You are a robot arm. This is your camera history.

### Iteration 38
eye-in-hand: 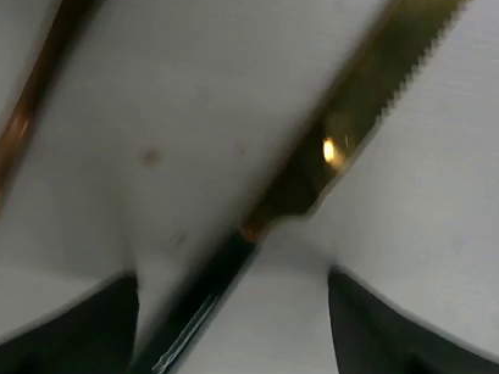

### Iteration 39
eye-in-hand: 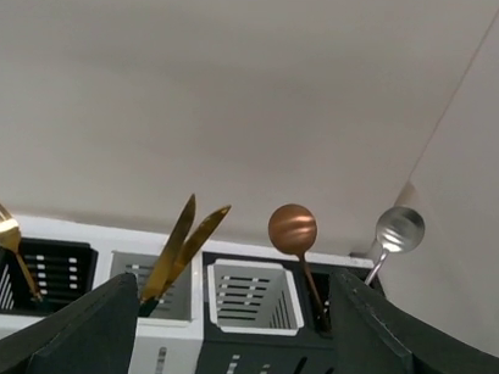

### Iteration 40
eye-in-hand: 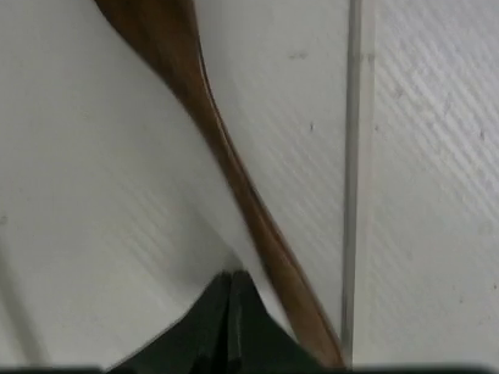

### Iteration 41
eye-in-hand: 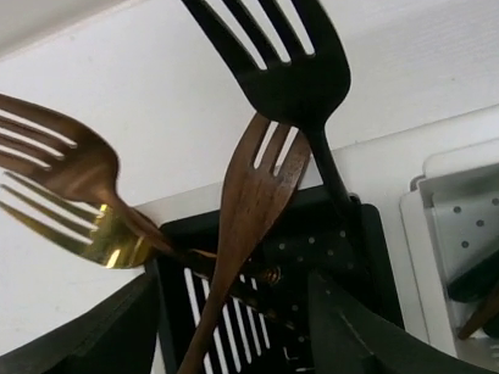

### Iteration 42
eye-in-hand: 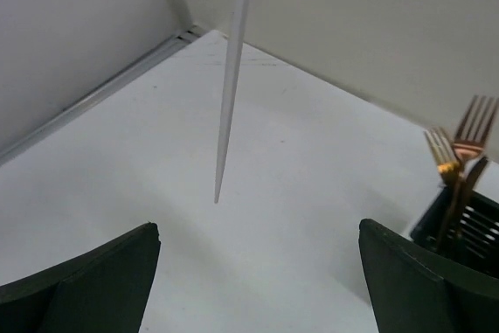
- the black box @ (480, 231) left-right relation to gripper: Right.
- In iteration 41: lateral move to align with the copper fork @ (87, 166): 4 centimeters to the left.
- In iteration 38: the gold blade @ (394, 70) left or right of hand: Right.
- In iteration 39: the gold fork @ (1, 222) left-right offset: 21 centimeters to the left.
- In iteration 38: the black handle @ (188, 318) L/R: Left.
